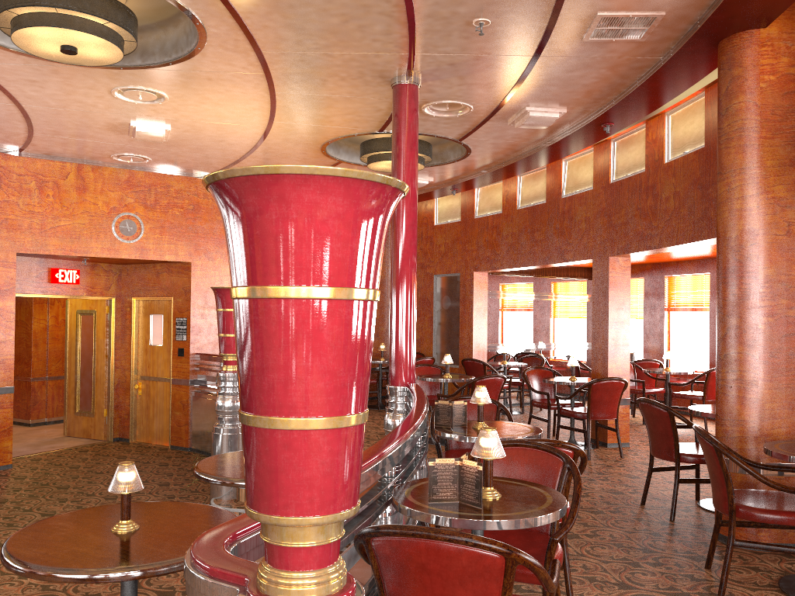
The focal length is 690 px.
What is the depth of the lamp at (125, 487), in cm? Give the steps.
Opposite edges: (129, 460), (120, 534)
Actual size ≈ 28.3 cm
Size in the image = √((129 - 120)² + (534 - 460)²) = 75 px
Distance from the camera = focal length × actual size / size in the image = 690 × 28.3 / 75 = 260.4 cm
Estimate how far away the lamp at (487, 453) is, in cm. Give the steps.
Opposite edges: (481, 424), (500, 497)
Actual size ≈ 27.8 cm
Size in the image = √((500 - 481)² + (497 - 424)²) = 75 px
Distance from the camera = focal length × actual size / size in the image = 690 × 27.8 / 75 = 255.8 cm
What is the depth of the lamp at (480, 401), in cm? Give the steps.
Opposite edges: (478, 385), (483, 427)
Actual size ≈ 25.1 cm
Size in the image = √((483 - 478)² + (427 - 385)²) = 42 px
Distance from the camera = focal length × actual size / size in the image = 690 × 25.1 / 42 = 412.4 cm
